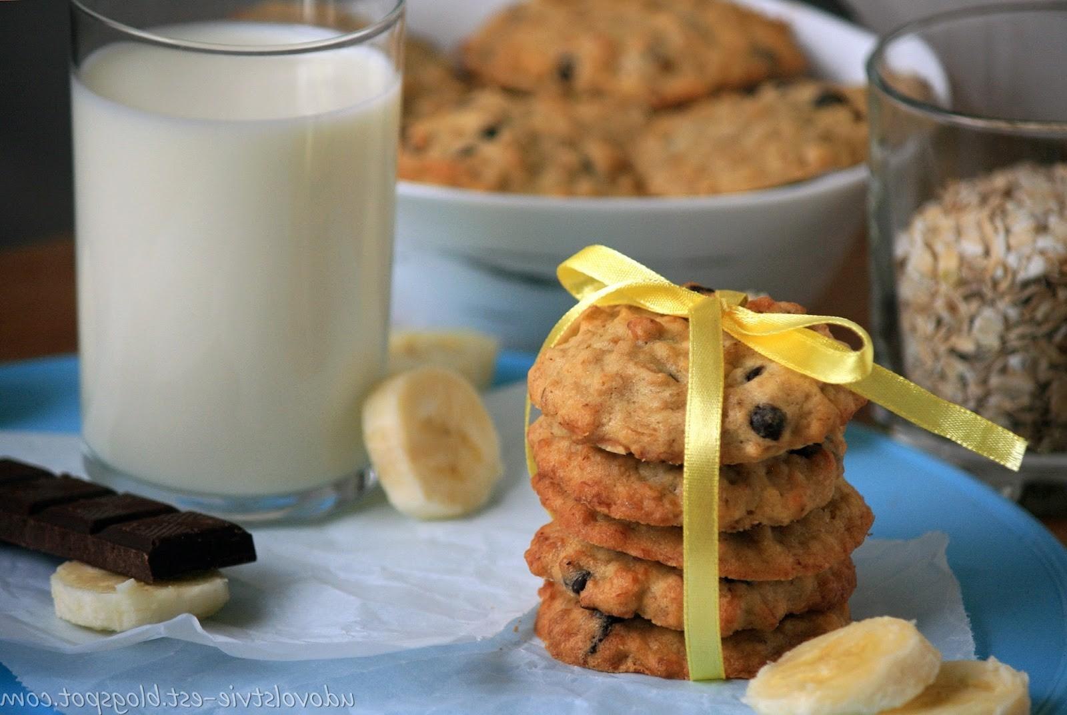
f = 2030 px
Say how far the yellow ribbon located at (705,403) is from the stack of cookies located at (641,497). Report lengths in millimeters. Leave out the unit.
21

Next: the milk located at (232,255) or pixel (771,403), which is closer to the camera?
pixel (771,403)

Is the camera closer to the yellow ribbon located at (705,403) than to pixel (885,503)?
Yes

